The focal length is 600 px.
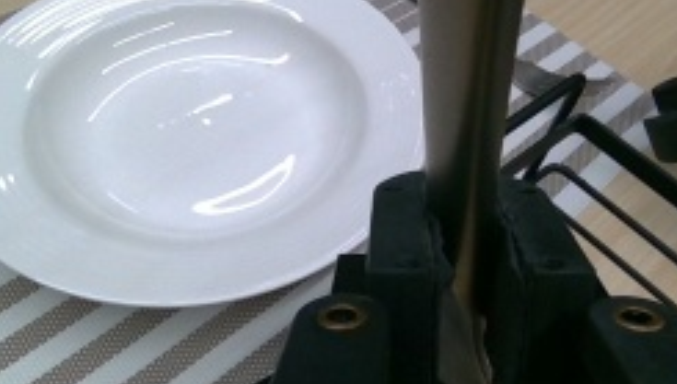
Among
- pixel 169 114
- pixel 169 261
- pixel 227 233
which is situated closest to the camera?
pixel 169 261

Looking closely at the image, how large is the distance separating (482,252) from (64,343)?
209 millimetres

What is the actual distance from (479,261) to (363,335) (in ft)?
0.104

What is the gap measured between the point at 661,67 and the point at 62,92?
33.9 centimetres

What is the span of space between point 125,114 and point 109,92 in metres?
0.015

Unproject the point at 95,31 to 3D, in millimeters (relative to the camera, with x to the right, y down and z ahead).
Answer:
(-120, -80, 315)

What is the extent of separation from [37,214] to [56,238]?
16 millimetres

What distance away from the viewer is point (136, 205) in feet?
0.908

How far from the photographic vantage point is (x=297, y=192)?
28.2 cm

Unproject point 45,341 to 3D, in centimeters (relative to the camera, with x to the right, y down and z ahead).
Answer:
(-11.4, 5.9, 24.8)

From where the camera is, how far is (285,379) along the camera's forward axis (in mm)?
61

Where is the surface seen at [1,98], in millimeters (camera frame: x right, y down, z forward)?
(-147, -41, 282)

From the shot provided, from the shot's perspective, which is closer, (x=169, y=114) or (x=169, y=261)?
(x=169, y=261)

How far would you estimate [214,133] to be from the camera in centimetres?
30.3

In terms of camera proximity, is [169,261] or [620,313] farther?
[169,261]

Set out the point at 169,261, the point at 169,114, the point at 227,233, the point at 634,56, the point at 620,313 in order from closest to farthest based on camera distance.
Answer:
the point at 620,313, the point at 169,261, the point at 227,233, the point at 169,114, the point at 634,56

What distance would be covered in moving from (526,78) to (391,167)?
130 millimetres

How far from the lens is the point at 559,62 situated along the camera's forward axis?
0.356m

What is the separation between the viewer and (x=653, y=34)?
14.80 inches

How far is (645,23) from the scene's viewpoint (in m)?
0.382

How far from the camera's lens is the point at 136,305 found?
219 mm

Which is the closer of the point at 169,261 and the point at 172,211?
the point at 169,261

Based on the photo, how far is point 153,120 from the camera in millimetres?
307
